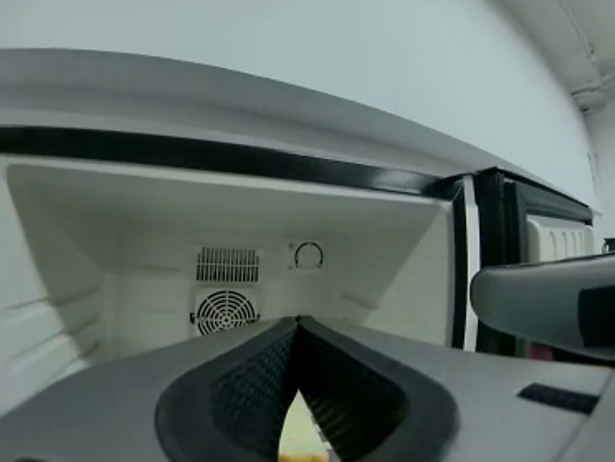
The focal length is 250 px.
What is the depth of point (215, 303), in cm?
32.0
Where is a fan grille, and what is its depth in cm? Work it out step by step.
Location: (227, 308)
Edge pixels: (195, 317), (252, 303)
Apparent size = sqrt((252 - 195)**2 + (317 - 303)**2) = 59 px
Physical size ~ 8.0 cm
Depth = focal length * physical size / apparent size = 250 * 8.0 / 59 = 33.9 cm
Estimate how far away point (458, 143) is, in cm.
65.3
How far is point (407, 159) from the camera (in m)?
0.725
